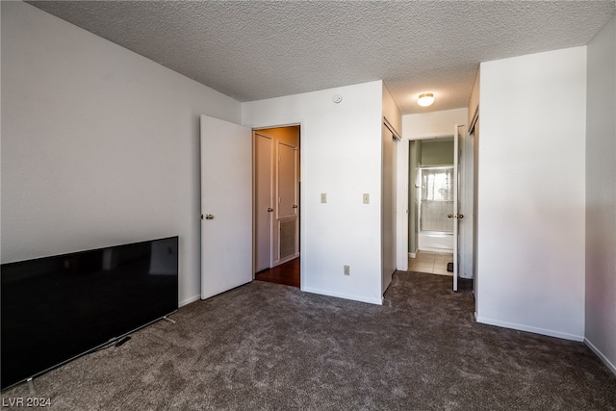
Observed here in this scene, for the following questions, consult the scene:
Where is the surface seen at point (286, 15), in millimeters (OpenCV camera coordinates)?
(-151, -1326, 1901)

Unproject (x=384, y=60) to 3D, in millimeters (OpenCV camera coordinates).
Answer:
(709, -1346, 2518)

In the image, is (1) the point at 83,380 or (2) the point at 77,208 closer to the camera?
(1) the point at 83,380

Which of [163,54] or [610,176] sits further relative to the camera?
[163,54]

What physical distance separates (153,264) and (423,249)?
17.9 ft

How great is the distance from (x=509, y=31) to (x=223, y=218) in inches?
125

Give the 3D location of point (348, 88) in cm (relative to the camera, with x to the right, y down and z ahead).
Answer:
(47, -136, 314)

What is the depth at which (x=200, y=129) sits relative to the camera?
305 centimetres

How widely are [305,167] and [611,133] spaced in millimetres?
2619

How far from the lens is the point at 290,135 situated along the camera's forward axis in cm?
488

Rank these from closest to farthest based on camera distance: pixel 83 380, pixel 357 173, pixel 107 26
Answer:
pixel 83 380 → pixel 107 26 → pixel 357 173

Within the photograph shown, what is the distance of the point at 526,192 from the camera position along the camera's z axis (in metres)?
2.40

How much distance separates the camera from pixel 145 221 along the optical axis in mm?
2568

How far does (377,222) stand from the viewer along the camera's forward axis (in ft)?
9.96

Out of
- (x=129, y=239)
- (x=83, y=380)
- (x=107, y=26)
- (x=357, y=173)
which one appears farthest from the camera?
(x=357, y=173)

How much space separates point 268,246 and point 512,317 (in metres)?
3.21

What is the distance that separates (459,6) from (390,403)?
2.53 m

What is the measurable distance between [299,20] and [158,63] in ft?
5.13

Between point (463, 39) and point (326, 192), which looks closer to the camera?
point (463, 39)

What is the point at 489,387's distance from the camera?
1710mm

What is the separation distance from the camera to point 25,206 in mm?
1821

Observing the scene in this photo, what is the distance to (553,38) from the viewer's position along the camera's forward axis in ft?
6.96

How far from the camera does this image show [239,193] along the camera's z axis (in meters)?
3.51
